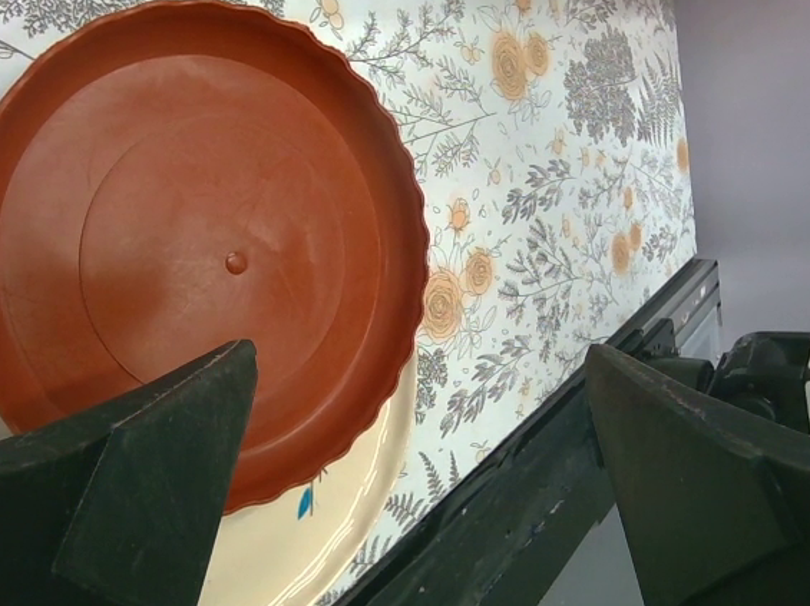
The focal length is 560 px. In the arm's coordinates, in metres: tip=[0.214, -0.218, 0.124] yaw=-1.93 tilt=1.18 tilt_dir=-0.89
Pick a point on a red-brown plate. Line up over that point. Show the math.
Red-brown plate: at (195, 181)
Going straight down, the gripper lands at: (208, 341)
Error right in the image ≈ -0.016 m
Error up in the image ≈ 0.057 m
Image right, in the arm's axes = (cos(yaw), sin(yaw)) = (cos(-1.93), sin(-1.93)) = (-0.352, -0.936)
Image up, in the arm's axes = (-sin(yaw), cos(yaw)) = (0.936, -0.352)
Move = error right × image right + error up × image up = -0.016 × (-0.352, -0.936) + 0.057 × (0.936, -0.352) = (0.059, -0.005) m
Goal = tip + move = (0.214, -0.218) + (0.059, -0.005) = (0.273, -0.223) m
Length of the move = √(0.059² + (-0.005)²) = 0.059 m
Lined up to begin with (within 0.02 m)? 0.059 ≥ 0.02, so no
